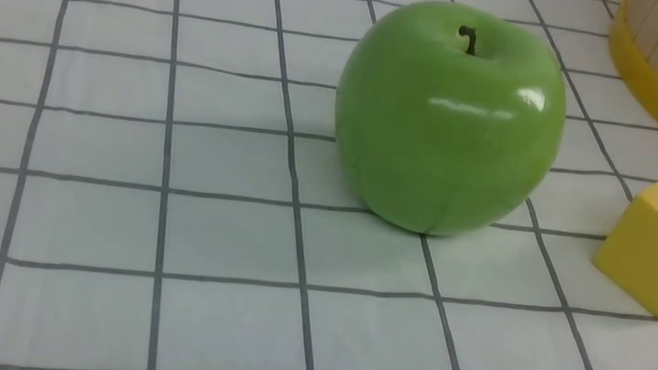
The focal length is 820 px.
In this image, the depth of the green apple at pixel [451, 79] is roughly 10.0 in.
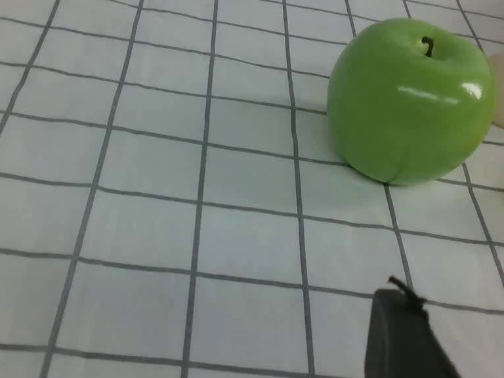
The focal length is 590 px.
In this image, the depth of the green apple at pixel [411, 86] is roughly 10.1 in.
